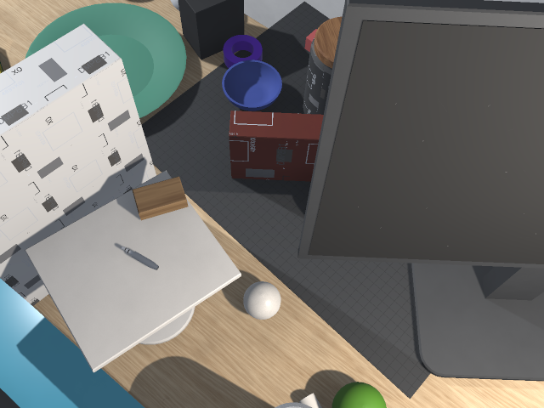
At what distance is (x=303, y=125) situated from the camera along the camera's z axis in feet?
2.165

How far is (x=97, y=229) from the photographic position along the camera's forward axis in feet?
1.822

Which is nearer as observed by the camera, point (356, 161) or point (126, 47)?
point (356, 161)

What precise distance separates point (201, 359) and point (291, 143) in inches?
10.48

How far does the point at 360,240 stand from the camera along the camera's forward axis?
500 millimetres

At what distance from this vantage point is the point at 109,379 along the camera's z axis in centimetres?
130.4

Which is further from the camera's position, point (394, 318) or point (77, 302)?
point (394, 318)

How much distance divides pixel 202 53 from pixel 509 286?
51.3 centimetres

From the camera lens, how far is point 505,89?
1.022 ft

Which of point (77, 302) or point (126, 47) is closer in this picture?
point (77, 302)

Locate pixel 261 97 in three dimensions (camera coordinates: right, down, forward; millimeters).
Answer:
(-15, -150, 794)

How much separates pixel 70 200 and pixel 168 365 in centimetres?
21.2

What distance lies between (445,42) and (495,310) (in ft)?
1.512

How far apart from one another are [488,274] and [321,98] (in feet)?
0.960

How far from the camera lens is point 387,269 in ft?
2.253

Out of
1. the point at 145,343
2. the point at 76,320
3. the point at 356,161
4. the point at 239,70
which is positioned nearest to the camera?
the point at 356,161

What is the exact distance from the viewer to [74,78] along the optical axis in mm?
466

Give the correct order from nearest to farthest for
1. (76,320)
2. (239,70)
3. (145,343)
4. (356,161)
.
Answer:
(356,161)
(76,320)
(145,343)
(239,70)

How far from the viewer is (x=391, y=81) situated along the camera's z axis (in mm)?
308

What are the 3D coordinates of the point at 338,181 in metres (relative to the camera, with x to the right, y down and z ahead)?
(0.048, -0.016, 0.407)

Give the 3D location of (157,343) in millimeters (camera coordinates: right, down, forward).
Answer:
(-128, 157, 635)

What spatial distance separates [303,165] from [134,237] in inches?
9.58

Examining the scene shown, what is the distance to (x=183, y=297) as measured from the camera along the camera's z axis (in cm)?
52.6
